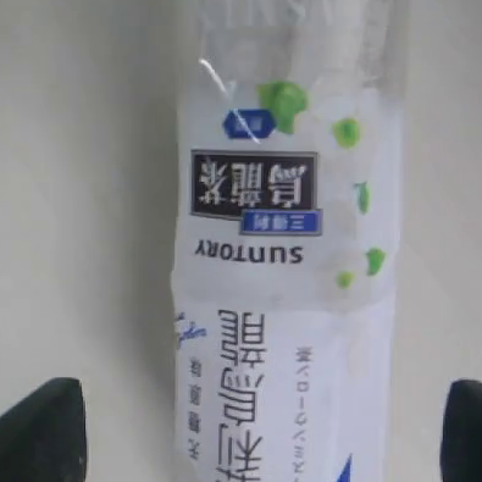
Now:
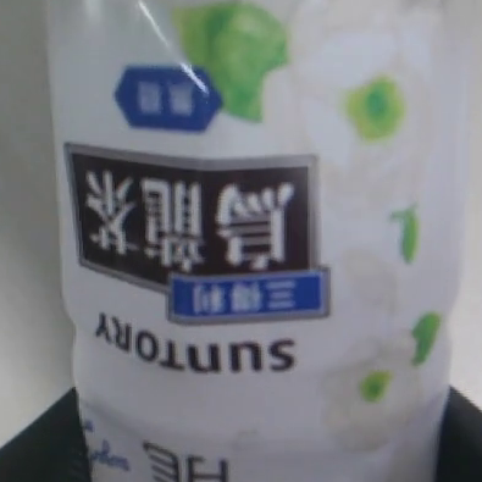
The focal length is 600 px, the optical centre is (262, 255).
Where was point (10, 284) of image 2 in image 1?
[96, 302]
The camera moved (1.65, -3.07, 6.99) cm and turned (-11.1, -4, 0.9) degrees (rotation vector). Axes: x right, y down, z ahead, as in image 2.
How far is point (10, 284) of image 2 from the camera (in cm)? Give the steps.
Match in image 1: (96, 302)
Lens distortion: small
Corrected for the turn = (96, 302) rotated by (11.1, 4, -0.9) degrees = (140, 188)
Disparity in x = 140 - 10 = 130 px
Pixels from centre = 140 - 262 = -122 px
Depth = (focal length * move right - pixels from centre * move ahead) / disparity = (600 * 1.65 - (-122) * 6.99) / 130 = (990 - (-852.78)) / 130 = 1842.78 / 130 = 14.2 cm
